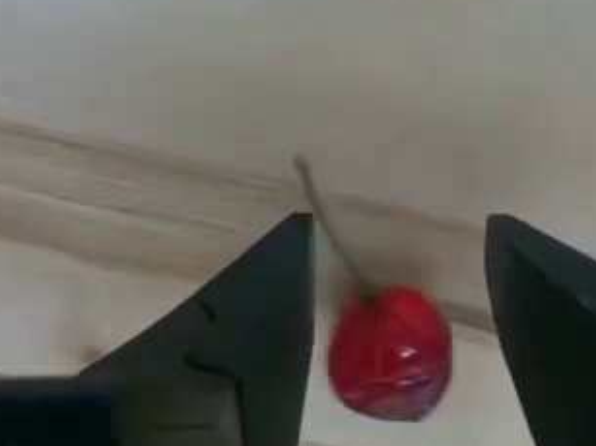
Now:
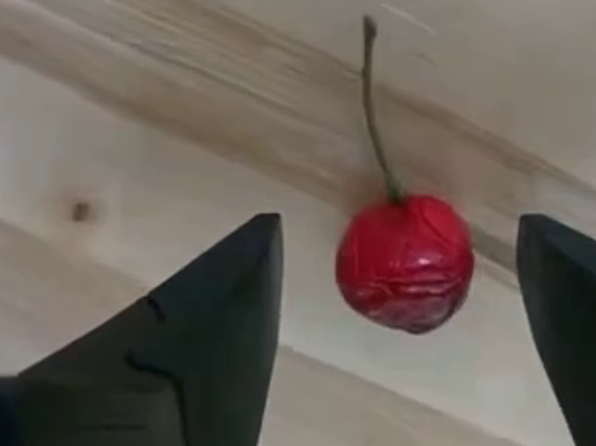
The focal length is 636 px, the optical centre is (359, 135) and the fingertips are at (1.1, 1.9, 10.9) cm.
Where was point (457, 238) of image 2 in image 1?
[432, 323]
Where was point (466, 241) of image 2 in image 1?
[442, 323]
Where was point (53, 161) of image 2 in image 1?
[56, 316]
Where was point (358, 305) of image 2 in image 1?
[355, 405]
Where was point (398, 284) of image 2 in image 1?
[386, 379]
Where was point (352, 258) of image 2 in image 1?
[341, 364]
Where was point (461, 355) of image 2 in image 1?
[461, 427]
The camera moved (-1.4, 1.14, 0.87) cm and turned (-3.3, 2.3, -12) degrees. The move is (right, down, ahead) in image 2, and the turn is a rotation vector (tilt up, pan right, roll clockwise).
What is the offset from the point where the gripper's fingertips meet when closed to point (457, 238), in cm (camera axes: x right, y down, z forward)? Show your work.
In image 1: (432, 323)
Lens distortion: small
With the camera's turn undone = (432, 323) rotated by (3.3, -2.3, 12) degrees = (369, 292)
Shift in x = 369 - 457 = -88 px
Pixels from centre = 369 - 359 = 10 px
Depth = (focal length × move right - pixels from centre × move ahead) / shift = (636 × (-1.4) - 10 × 0.87) / (-88) = (-890.4 - 8.7) / (-88) = -899.1 / (-88) = 10.2 cm
Right of the camera = (x - centre x) × depth / focal length = (457 - 359) × 10.2 / 636 = 1.6 cm
Down from the camera = (y - centre y) × depth / focal length = (238 - 135) × 10.2 / 636 = 1.7 cm
Offset = (right, down, depth) - fingertips = (1.6, 1.7, 10.2) - (1.1, 1.9, 10.9) = (0.5, -0.2, -0.7) cm
Between the fingers? yes
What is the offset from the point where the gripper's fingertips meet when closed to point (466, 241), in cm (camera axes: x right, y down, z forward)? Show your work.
In image 1: (442, 323)
Lens distortion: small
With the camera's turn undone = (442, 323) rotated by (3.3, -2.3, 12) degrees = (379, 294)
Shift in x = 379 - 466 = -87 px
Pixels from centre = 379 - 359 = 20 px
Depth = (focal length × move right - pixels from centre × move ahead) / shift = (636 × (-1.4) - 20 × 0.87) / (-87) = (-890.4 - 17.4) / (-87) = -907.8 / (-87) = 10.4 cm
Right of the camera = (x - centre x) × depth / focal length = (466 - 359) × 10.4 / 636 = 1.7 cm
Down from the camera = (y - centre y) × depth / focal length = (241 - 135) × 10.4 / 636 = 1.7 cm
Offset = (right, down, depth) - fingertips = (1.7, 1.7, 10.4) - (1.1, 1.9, 10.9) = (0.6, -0.2, -0.5) cm
Between the fingers? yes
